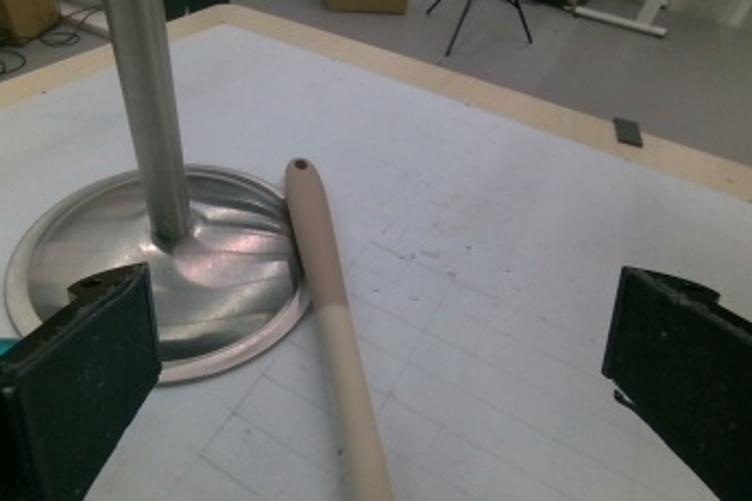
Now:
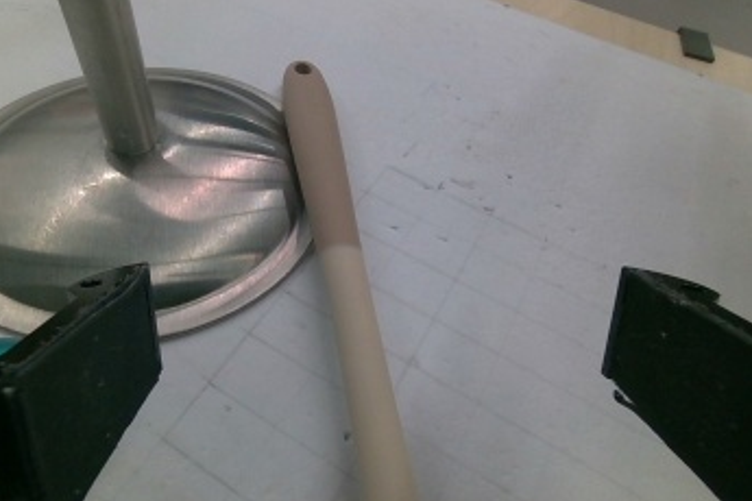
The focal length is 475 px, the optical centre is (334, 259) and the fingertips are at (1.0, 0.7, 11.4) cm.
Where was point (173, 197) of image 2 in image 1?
[202, 268]
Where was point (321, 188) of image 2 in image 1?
[316, 258]
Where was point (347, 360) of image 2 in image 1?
[339, 392]
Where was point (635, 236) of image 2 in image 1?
[569, 294]
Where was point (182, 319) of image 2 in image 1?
[210, 364]
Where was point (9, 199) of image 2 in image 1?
[76, 273]
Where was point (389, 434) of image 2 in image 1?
[371, 446]
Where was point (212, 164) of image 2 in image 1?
[232, 241]
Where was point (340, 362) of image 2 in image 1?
[334, 394]
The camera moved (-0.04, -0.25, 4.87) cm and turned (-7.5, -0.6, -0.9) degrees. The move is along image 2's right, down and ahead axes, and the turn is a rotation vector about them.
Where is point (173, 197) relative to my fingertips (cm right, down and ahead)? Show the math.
Same point in image 1: (202, 268)
Lens distortion: small
With the camera's turn undone = (202, 268) rotated by (7.5, 0.6, 0.9) degrees = (207, 204)
Parallax in x = 207 - 173 = 34 px
Pixels from centre = 207 - 334 = -127 px
Depth = (focal length * move right - pixels from centre * move ahead) / parallax = (475 * (-0.04) - (-127) * 4.87) / 34 = (-19 - (-618.49)) / 34 = 599.49 / 34 = 17.6 cm
Right of the camera = (x - centre x) * depth / focal length = (173 - 334) * 17.6 / 475 = -6.0 cm
Down from the camera = (y - centre y) * depth / focal length = (197 - 259) * 17.6 / 475 = -2.3 cm
Offset = (right, down, depth) - fingertips = (-6.0, -2.3, 17.6) - (1.0, 0.7, 11.4) = (-7.0, -3.0, 6.2) cm
Between the fingers? no
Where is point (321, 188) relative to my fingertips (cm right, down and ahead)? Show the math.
Same point in image 1: (316, 258)
Lens distortion: small
With the camera's turn undone = (316, 258) rotated by (7.5, 0.6, 0.9) degrees = (321, 195)
Parallax in y = 195 - 188 = 7 px, too small to triangulate
Depth by eye ≈ 17.1 cm
Right of the camera = (x - centre x) * depth / focal length = (321 - 334) * 17.1 / 475 = -0.5 cm
Down from the camera = (y - centre y) * depth / focal length = (188 - 259) * 17.1 / 475 = -2.6 cm
Offset = (right, down, depth) - fingertips = (-0.5, -2.6, 17.1) - (1.0, 0.7, 11.4) = (-1.5, -3.3, 5.7) cm
Between the fingers? no
